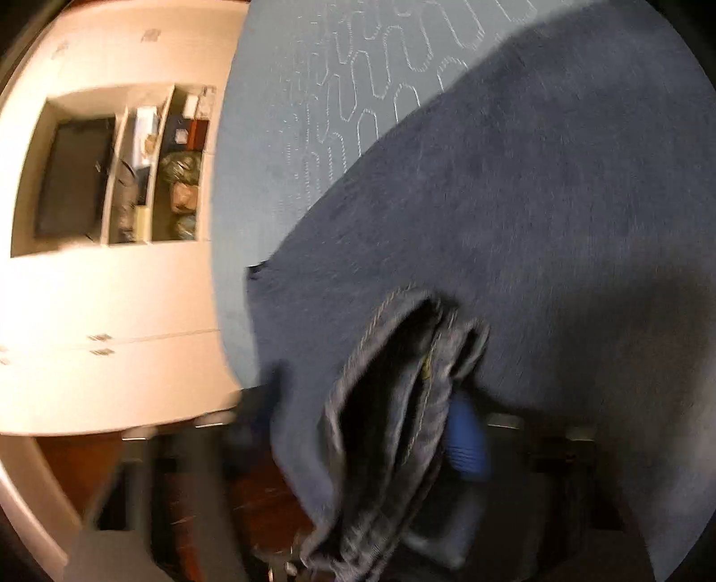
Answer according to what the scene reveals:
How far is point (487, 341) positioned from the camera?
0.112m

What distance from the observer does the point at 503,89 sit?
0.303ft

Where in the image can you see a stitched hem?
(402,403)

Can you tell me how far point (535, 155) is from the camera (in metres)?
0.087

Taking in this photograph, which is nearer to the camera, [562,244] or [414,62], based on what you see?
[562,244]

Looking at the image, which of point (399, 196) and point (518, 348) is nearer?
point (518, 348)

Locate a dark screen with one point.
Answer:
(75, 179)

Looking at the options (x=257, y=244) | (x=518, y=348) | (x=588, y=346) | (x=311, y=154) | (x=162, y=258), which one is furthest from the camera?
(x=162, y=258)

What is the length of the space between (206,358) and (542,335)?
5.380ft

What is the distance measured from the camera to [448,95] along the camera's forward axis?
119 mm

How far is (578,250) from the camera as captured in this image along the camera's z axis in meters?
0.082

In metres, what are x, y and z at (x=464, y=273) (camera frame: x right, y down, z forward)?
(0.049, -0.011, 0.123)

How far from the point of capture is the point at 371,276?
0.175 meters

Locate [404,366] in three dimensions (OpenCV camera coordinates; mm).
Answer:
(18, 29, 111)

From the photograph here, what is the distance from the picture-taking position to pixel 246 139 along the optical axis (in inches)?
15.36

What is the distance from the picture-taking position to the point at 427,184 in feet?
0.443

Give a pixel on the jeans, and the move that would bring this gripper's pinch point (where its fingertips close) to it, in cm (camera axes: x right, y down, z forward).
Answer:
[537,202], offset (7.1, -7.5, -3.8)

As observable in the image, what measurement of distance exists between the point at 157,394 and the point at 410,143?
175.3 centimetres

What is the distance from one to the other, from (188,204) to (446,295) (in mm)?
1551

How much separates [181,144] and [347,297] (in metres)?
1.604
